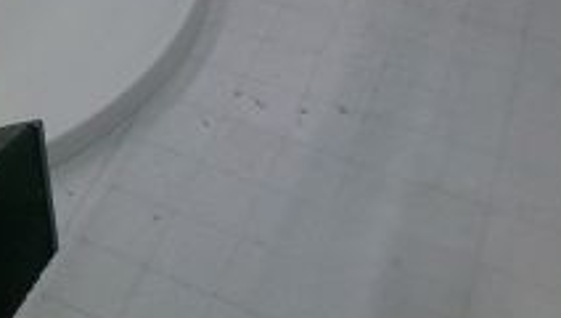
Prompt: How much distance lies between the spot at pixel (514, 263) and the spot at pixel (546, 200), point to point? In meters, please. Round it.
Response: I'd say 0.03 meters.

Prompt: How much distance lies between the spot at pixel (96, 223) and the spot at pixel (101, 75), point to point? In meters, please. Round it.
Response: I'd say 0.05 meters.

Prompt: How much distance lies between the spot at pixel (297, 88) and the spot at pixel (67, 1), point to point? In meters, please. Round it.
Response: I'd say 0.10 meters.

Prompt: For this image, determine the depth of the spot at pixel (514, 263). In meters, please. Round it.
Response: About 0.18 meters from the camera.

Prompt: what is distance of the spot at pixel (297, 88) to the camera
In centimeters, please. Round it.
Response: Roughly 22 centimeters from the viewpoint.

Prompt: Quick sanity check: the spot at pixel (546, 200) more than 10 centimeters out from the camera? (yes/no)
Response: Yes

